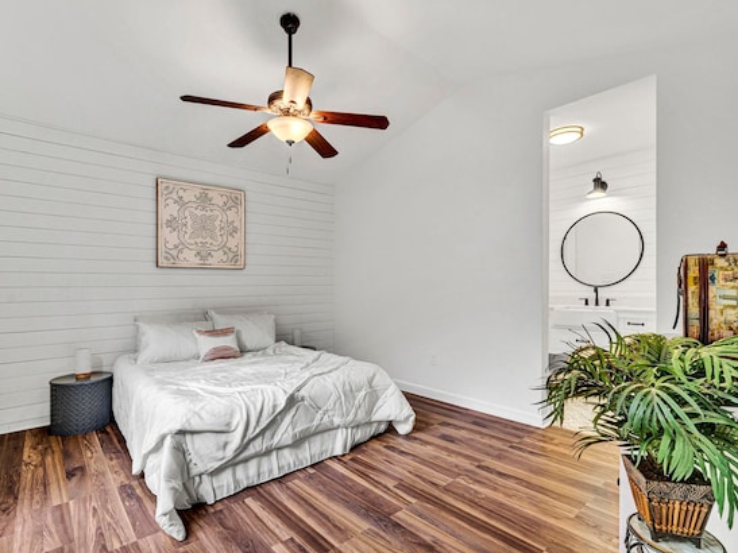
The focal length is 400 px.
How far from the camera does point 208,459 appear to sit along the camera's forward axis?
88.3 inches

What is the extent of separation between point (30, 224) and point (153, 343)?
1366 mm

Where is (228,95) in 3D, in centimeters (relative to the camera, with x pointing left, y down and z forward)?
(116, -151, 332)

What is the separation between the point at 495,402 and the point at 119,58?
4.06m

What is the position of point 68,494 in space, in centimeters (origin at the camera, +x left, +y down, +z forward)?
(174, 127, 235)

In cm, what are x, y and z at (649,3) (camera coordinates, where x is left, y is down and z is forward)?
(-156, -151, 216)

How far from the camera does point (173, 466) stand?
211 cm

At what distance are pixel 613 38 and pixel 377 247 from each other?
289 cm

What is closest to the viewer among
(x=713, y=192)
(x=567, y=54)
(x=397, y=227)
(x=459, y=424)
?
(x=713, y=192)

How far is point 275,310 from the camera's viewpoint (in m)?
4.84

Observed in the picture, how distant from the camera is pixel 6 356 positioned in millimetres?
3230

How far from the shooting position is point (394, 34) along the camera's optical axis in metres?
2.87

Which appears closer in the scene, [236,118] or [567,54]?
[567,54]

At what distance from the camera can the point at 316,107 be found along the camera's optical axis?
11.7 feet

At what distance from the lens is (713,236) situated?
2.39 m

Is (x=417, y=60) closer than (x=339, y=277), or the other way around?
(x=417, y=60)

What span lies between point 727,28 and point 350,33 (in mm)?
2337

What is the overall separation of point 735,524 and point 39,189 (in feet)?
15.2

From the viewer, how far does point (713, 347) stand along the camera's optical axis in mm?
824

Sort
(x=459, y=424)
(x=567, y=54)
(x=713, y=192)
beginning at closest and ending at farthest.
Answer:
(x=713, y=192)
(x=567, y=54)
(x=459, y=424)

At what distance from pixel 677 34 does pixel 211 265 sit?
4283 mm

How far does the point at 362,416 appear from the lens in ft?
9.73

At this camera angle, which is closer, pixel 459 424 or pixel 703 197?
pixel 703 197
